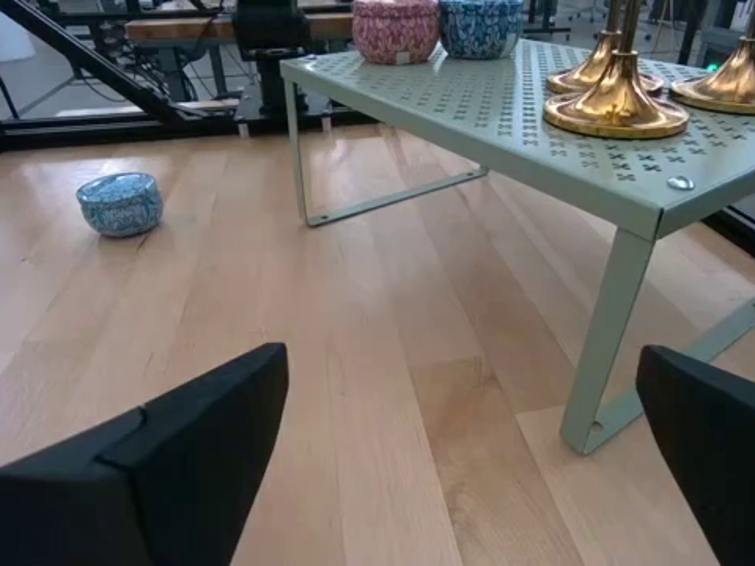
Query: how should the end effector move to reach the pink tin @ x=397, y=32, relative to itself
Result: 2.8 centimeters left, 9.4 centimeters up and 29.3 centimeters forward
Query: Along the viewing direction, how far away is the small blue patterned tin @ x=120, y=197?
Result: about 41.6 centimeters
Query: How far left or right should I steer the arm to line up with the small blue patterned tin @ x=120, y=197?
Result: 25.8 centimeters left
